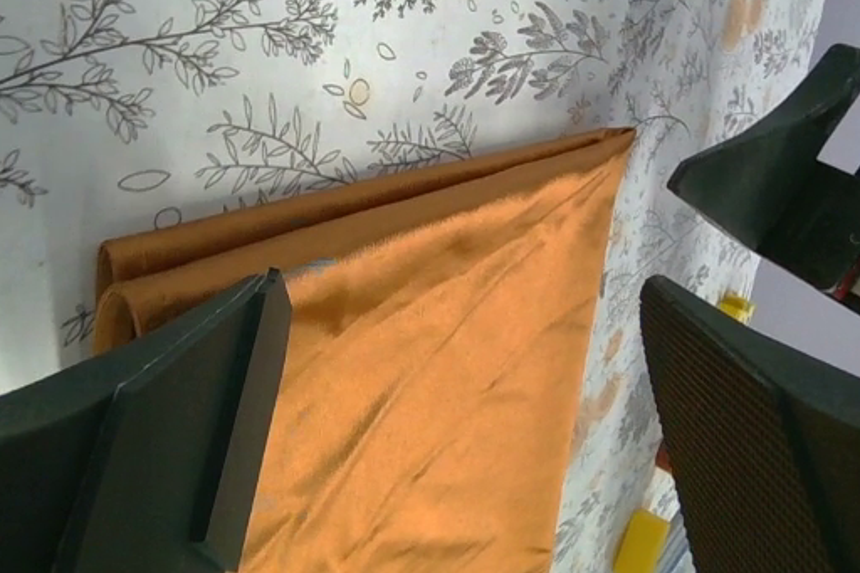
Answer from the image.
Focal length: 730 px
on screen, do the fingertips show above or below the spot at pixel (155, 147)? below
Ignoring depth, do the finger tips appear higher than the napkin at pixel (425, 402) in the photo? yes
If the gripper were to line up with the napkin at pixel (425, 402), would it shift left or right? left
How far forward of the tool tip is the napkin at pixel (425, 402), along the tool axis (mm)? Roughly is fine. 27 millimetres
